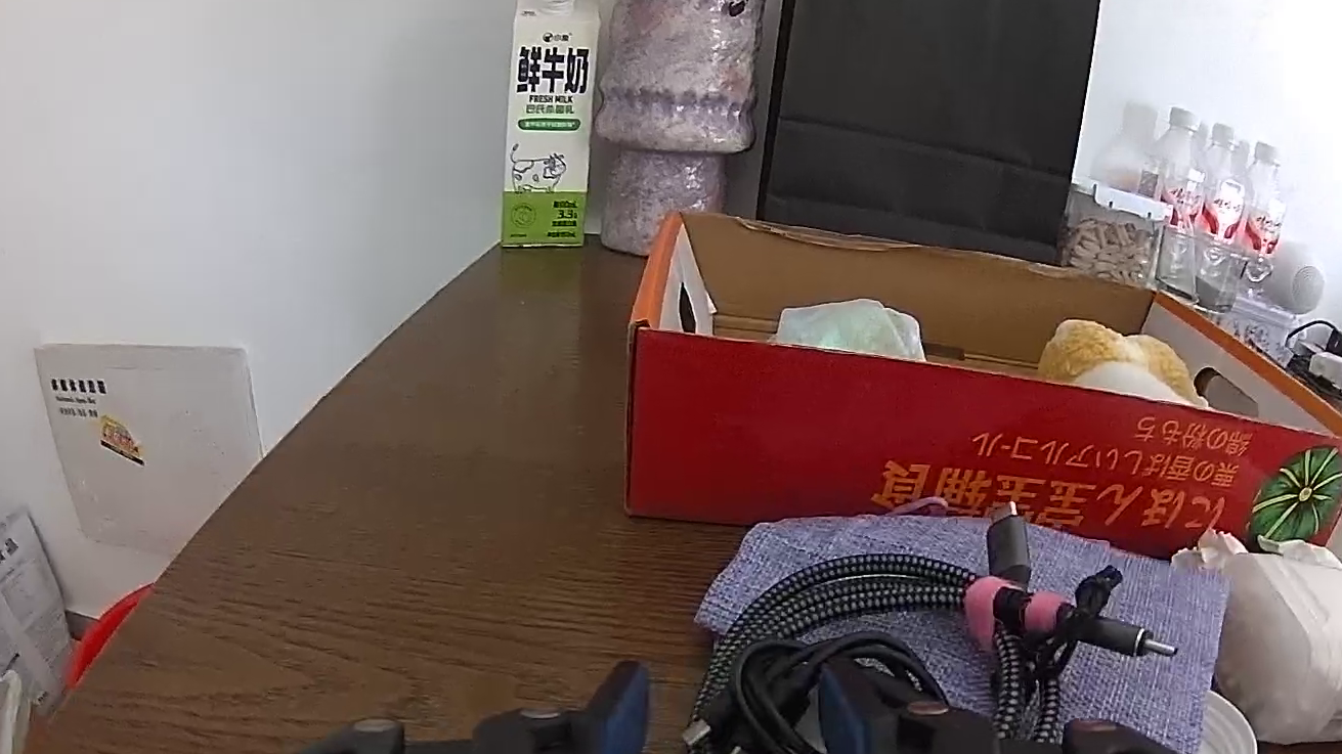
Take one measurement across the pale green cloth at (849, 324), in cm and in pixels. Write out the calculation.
Actual span: about 5.1 cm
Edges: (780, 316), (920, 334)
Span in pixels = sqrt((920 - 780)^2 + (334 - 316)^2) = 141 px
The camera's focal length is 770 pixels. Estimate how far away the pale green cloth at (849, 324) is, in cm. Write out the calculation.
Depth = focal length * actual span / span in pixels = 770 * 5.1 / 141 = 27.9 cm
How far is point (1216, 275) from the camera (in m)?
0.571
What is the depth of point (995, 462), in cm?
25.9
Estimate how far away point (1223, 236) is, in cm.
64.2
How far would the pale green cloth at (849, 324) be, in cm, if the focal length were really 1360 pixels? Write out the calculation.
Depth = focal length * actual span / span in pixels = 1360 * 5.1 / 141 = 49.2 cm
